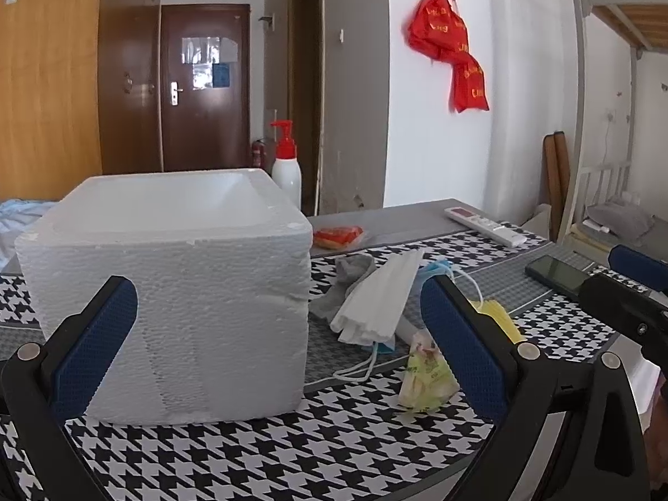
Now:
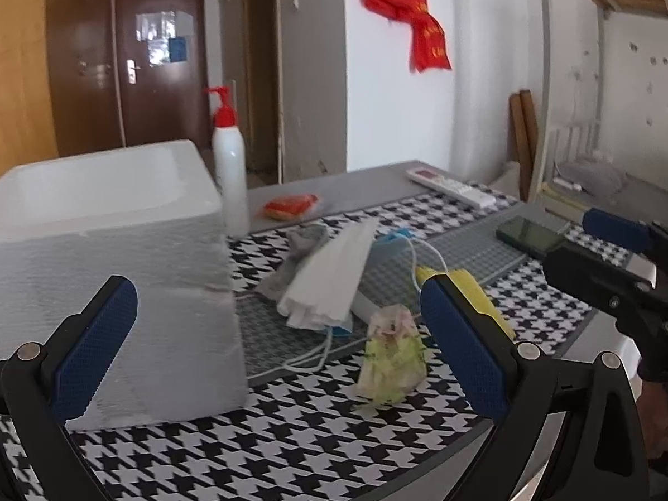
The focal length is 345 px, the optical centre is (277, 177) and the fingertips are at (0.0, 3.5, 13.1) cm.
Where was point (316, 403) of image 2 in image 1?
[361, 409]
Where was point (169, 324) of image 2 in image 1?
[252, 327]
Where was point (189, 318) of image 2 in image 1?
[271, 322]
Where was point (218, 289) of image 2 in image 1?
[299, 299]
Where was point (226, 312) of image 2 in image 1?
[302, 319]
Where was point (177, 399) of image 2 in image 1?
[241, 398]
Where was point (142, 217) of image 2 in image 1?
[246, 232]
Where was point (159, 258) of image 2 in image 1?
[256, 267]
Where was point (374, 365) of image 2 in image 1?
[415, 377]
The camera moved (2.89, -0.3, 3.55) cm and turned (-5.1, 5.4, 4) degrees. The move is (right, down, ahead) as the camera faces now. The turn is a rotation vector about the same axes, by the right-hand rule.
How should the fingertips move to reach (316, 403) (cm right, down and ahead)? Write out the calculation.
Match in image 1: (361, 409)
Lens distortion: too large to triangulate
Estimated depth ≈ 21.0 cm
Right of the camera ≈ 2.8 cm
Down from the camera ≈ 16.4 cm
From the fingertips = (right, down, depth) − fingertips = (2.8, 16.4, 21.0) − (0.0, 3.5, 13.1) = (2.8, 12.9, 7.9) cm
Between the fingers? no
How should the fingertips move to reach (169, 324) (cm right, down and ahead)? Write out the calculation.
Match in image 1: (252, 327)
Lens distortion: too large to triangulate
Estimated depth ≈ 16.6 cm
Right of the camera ≈ -5.8 cm
Down from the camera ≈ 7.9 cm
From the fingertips = (right, down, depth) − fingertips = (-5.8, 7.9, 16.6) − (0.0, 3.5, 13.1) = (-5.8, 4.4, 3.5) cm
Between the fingers? no
